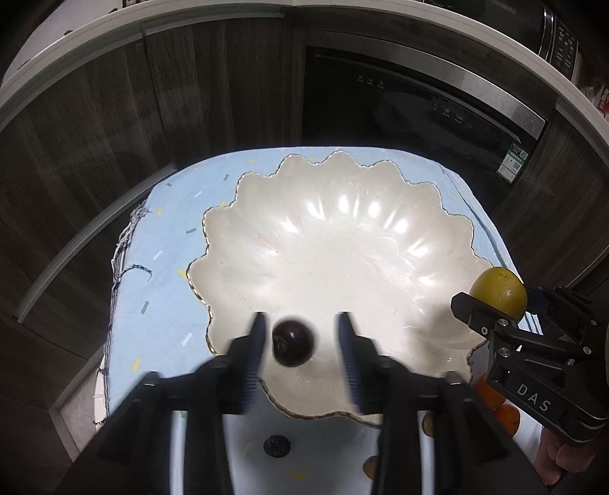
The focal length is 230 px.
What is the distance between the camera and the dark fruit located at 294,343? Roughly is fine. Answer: 107 mm
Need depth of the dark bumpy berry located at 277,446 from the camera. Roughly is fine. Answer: 143 mm
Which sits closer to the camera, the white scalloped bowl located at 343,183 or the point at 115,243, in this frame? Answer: the white scalloped bowl located at 343,183
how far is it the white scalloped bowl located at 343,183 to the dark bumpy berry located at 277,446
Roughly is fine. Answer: 283 mm
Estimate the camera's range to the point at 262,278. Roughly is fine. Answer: 230 mm
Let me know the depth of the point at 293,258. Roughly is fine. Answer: 250 mm
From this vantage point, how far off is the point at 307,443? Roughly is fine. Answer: 153 mm
